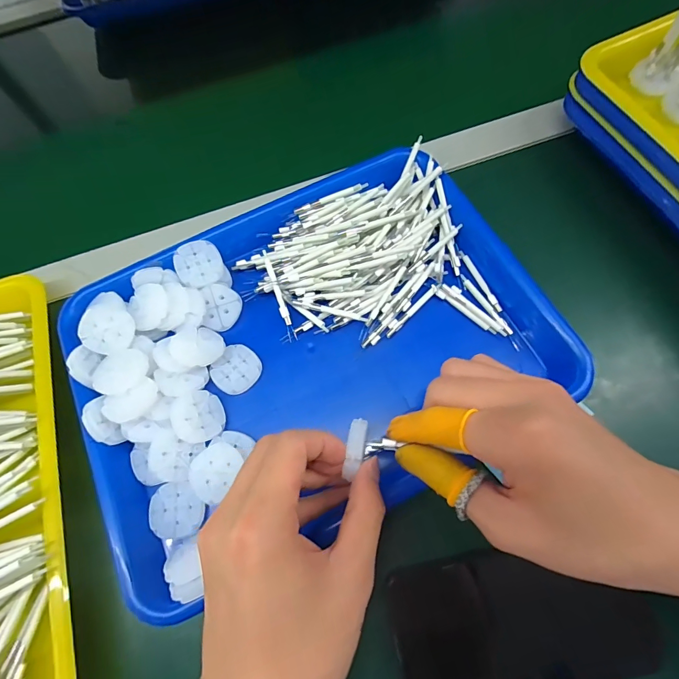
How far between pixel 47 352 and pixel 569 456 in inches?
13.45

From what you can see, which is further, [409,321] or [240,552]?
[409,321]

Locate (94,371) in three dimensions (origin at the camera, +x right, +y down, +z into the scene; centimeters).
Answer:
(-17.1, 2.2, 26.9)

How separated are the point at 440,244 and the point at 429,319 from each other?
64 millimetres

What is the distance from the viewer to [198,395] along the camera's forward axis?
0.890ft

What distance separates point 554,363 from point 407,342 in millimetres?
105

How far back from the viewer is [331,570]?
6.94 inches

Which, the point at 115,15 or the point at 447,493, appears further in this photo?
the point at 115,15

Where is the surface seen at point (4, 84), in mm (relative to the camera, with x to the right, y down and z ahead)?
(-782, -596, 904)

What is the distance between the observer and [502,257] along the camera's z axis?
0.980 ft

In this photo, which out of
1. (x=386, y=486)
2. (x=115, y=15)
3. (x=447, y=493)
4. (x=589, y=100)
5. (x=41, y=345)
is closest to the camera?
(x=447, y=493)

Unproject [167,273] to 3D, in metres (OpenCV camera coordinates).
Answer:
(-0.131, -0.050, 0.294)

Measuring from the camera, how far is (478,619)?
1.294ft

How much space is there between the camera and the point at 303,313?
0.982ft

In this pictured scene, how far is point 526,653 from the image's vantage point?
14.92 inches

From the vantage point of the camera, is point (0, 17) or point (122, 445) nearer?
point (122, 445)

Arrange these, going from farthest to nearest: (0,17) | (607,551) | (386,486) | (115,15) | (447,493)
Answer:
(0,17) > (115,15) > (386,486) > (447,493) > (607,551)

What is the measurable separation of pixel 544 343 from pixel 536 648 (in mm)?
319

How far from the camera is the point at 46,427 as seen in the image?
10.56 inches

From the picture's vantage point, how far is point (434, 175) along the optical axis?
12.43 inches

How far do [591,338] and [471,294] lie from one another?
100mm

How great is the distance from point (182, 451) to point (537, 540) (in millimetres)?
213

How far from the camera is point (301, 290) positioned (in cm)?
30.0
